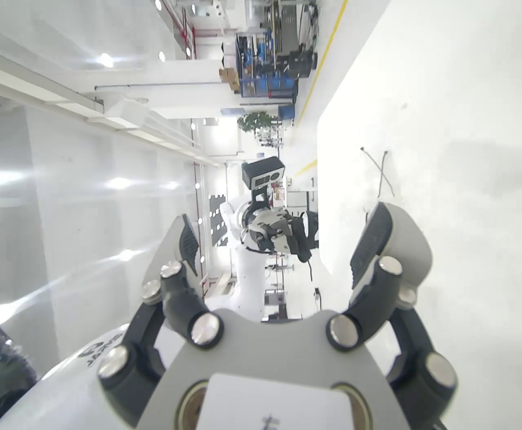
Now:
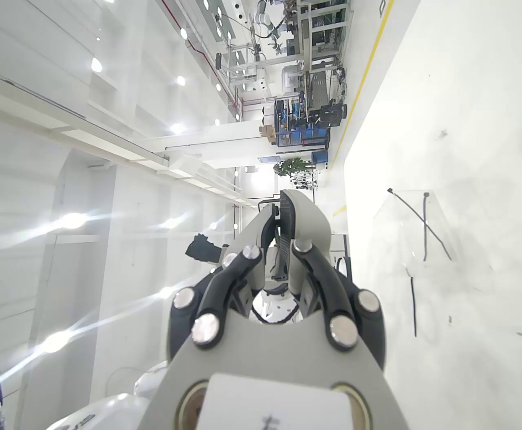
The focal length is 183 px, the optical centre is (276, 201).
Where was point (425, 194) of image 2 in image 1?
[385, 152]
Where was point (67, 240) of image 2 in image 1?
out of view
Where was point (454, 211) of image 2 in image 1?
[403, 165]
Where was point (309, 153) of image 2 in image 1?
[275, 107]
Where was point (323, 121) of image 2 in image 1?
[291, 70]
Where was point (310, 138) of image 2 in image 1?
[277, 89]
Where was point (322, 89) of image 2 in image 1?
[291, 29]
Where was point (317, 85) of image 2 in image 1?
[287, 23]
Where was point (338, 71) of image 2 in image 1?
[310, 8]
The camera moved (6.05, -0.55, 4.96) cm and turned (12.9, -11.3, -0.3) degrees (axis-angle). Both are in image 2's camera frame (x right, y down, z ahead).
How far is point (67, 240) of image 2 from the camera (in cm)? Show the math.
Same point in image 1: out of view, so can't triangulate
Estimated depth ~ 489.3 cm
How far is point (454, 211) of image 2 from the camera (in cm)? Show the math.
Same point in image 1: (403, 165)
Lens distortion: small
Corrected for the turn = (403, 165) rotated by (-12.9, 11.3, 0.3) degrees = (462, 205)
Disparity in x = 462 - 454 = 8 px, too small to triangulate
Estimated depth ~ 18.9 cm
